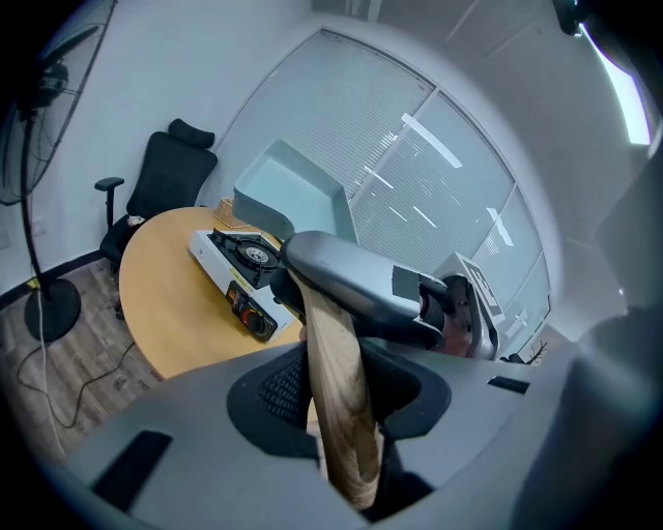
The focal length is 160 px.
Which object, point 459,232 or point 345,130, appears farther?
point 459,232

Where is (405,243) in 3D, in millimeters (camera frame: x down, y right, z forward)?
(-138, 518, 1040)

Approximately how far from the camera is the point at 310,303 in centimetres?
8.3

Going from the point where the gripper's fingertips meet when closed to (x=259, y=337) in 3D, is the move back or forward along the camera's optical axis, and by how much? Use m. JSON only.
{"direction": "forward", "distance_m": 0.185}

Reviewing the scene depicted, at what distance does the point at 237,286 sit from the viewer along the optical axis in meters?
0.28

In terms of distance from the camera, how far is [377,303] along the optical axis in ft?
0.23

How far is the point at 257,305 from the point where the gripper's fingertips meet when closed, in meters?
0.23

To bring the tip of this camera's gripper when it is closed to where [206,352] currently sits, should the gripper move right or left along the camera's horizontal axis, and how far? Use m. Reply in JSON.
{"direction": "left", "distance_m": 0.224}

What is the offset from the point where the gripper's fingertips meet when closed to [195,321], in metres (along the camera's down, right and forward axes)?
(0.058, -0.268, 0.121)

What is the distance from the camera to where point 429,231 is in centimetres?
100.8

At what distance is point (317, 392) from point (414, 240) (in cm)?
115.7

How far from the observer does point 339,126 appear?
81.5cm

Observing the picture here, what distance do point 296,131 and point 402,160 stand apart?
717 mm

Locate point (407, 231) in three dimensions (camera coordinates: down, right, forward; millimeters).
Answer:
(-222, 525, 1014)

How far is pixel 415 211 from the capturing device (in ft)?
3.19

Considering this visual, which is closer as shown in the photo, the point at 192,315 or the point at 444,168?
the point at 192,315

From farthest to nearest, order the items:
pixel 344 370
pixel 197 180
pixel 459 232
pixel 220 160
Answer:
pixel 459 232, pixel 220 160, pixel 197 180, pixel 344 370

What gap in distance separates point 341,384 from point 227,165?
135.2 centimetres

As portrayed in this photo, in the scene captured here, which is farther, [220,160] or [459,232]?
[459,232]

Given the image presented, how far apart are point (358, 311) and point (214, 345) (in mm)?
299

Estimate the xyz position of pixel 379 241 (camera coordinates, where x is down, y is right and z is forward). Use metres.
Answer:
(-0.148, 0.326, 1.041)

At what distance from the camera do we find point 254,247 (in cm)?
43.2

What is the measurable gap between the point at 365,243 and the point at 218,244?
0.88m

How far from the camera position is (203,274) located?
326mm

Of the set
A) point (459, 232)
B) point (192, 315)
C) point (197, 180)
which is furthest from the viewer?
point (459, 232)

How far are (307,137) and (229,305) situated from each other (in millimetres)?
1057

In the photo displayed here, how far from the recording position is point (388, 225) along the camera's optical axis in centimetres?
100.5
